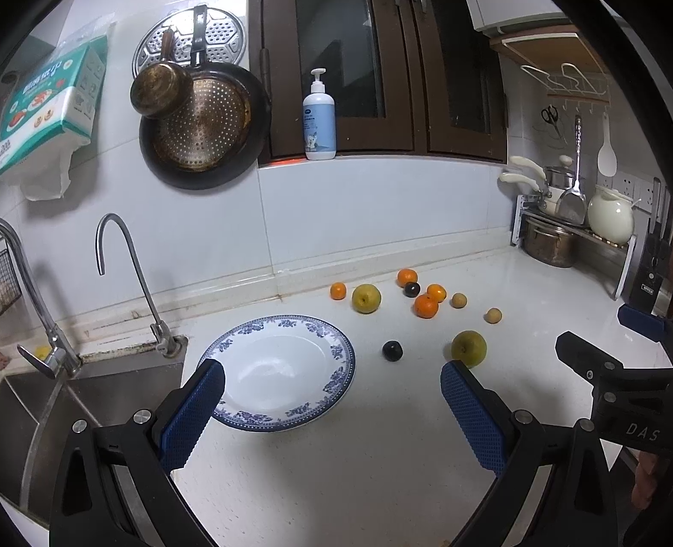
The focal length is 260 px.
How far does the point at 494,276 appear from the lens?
0.530 metres

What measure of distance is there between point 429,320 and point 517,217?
1.724 ft

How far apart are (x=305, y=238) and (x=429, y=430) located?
390 mm

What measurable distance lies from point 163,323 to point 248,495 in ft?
1.029

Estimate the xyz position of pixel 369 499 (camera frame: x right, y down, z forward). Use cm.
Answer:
(3.0, 19.8, 16.7)

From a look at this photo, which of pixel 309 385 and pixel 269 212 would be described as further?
pixel 269 212

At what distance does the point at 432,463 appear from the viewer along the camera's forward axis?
19.3cm

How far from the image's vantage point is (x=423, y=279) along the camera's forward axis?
54.2 centimetres

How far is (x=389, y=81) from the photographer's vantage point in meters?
0.481

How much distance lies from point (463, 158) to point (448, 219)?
0.673ft

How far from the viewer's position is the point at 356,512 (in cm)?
15.6

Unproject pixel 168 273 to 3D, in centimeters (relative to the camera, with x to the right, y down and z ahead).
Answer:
(-31.6, -0.4, 42.4)

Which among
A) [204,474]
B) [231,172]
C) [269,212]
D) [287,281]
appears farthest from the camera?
[287,281]

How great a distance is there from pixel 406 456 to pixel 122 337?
0.547 metres

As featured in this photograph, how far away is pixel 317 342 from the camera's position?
1.213ft

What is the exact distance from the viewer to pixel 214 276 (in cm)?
46.1

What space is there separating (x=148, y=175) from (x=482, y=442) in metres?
0.520

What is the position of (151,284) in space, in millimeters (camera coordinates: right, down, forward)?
(-359, 17, 418)

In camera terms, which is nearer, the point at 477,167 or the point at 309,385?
the point at 309,385

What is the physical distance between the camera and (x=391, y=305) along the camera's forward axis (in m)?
0.456

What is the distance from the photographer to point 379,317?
0.429 m

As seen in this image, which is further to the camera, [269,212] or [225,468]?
[269,212]

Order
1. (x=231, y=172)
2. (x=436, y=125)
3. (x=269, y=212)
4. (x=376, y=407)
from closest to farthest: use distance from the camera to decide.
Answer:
1. (x=376, y=407)
2. (x=231, y=172)
3. (x=269, y=212)
4. (x=436, y=125)
